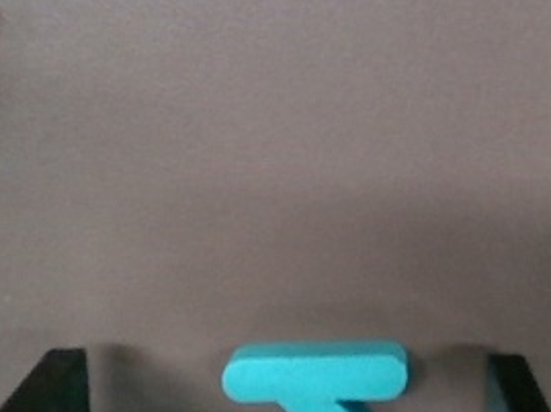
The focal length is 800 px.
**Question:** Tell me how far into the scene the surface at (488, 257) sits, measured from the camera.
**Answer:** About 15.1 cm

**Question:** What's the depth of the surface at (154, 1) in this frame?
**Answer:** About 15.3 cm

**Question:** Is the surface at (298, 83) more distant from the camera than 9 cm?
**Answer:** Yes

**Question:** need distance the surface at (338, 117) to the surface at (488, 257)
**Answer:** About 3.9 cm

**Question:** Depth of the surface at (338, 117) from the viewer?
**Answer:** About 15.1 cm

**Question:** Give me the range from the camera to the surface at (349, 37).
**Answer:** About 14.8 cm

